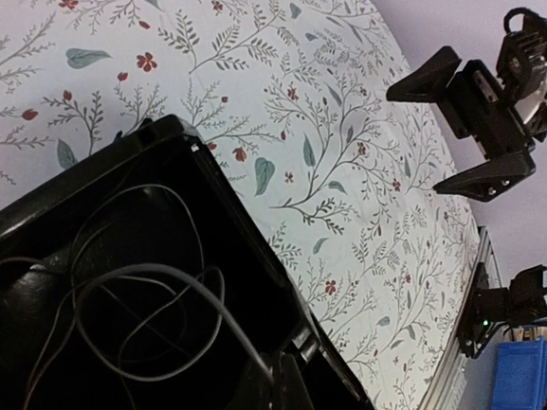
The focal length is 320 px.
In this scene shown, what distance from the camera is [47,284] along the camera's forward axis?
0.449 ft

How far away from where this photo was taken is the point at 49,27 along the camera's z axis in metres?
0.162

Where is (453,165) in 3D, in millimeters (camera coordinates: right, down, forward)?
(349, -77, 557)

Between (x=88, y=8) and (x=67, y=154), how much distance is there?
0.393 ft

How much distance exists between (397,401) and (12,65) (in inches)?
18.49

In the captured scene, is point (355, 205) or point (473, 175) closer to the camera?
point (473, 175)

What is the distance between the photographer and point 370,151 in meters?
0.362

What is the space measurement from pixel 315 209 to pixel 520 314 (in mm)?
417

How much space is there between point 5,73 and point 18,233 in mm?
135

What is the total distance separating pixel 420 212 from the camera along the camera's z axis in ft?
1.362

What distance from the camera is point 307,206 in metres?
0.276

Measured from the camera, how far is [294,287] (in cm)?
18.4

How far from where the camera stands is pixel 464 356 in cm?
44.2

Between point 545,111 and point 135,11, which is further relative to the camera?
point 545,111

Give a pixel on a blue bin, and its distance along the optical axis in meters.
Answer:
(519,383), 0.489 meters

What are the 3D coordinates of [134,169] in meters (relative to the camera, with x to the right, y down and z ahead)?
(-0.061, -0.016, 0.133)

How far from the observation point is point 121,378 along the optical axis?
0.482 feet
